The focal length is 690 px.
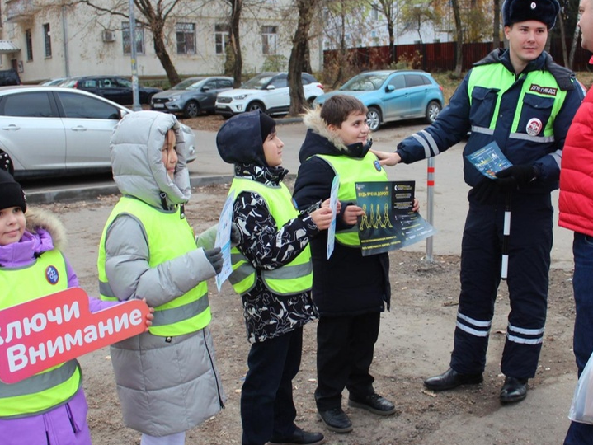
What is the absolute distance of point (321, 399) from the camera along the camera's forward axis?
11.9 feet

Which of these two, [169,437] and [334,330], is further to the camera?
[334,330]

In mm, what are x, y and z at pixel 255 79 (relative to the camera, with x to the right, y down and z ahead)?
(-1496, -5200, 25035)

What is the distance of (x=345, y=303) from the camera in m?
3.47

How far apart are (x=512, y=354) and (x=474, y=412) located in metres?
0.39

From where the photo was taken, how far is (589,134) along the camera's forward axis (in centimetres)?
286

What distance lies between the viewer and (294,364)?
3.36 metres

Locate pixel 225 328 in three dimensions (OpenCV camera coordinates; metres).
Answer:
(-0.50, 0.75, 4.97)

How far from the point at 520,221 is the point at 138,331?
7.29 feet

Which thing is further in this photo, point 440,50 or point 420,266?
point 440,50

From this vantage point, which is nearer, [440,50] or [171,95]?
[171,95]

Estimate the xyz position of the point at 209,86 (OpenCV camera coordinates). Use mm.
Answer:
(-3268, -5159, 26094)

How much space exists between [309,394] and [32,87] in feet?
28.0

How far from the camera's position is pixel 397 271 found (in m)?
6.29

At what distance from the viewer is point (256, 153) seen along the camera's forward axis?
297cm

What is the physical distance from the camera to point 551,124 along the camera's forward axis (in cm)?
367

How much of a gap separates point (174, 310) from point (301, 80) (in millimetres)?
20766

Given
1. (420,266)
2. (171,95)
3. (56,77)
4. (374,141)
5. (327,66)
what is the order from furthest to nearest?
(56,77)
(327,66)
(171,95)
(374,141)
(420,266)

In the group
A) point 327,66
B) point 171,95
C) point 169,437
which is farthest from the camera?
point 327,66

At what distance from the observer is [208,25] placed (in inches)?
1433

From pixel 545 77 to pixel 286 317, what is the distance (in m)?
1.91

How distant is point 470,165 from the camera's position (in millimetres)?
3785

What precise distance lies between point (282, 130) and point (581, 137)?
17.7m
